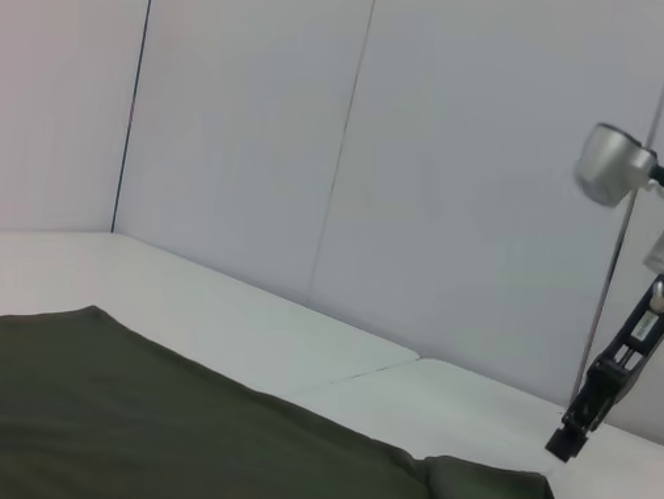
What's the camera depth reading for the wall at pixel (x=436, y=146)? Use centimetres. Digits only.
=> 97.7
Is the camera more than 23 cm away from pixel (x=398, y=491)?
=> Yep
Looking at this photo, what's the depth of pixel (x=176, y=284)? Use centimetres. Digits only.
=> 103.9
How far are the wall at pixel (x=436, y=146) and pixel (x=4, y=49) from each other? Use centimetres. Digits only.
=> 56.3
